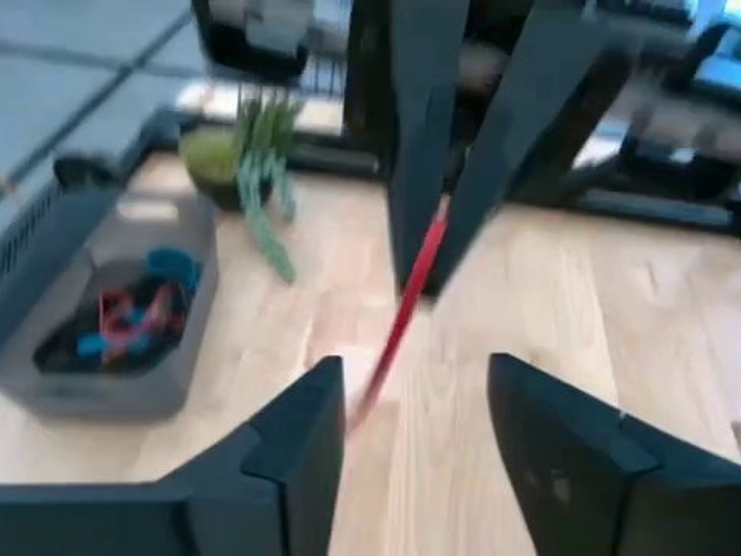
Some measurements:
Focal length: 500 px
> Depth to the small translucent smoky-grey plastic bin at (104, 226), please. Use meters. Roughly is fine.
approx. 0.48 meters
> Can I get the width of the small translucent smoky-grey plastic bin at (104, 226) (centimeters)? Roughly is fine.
approx. 16 centimeters
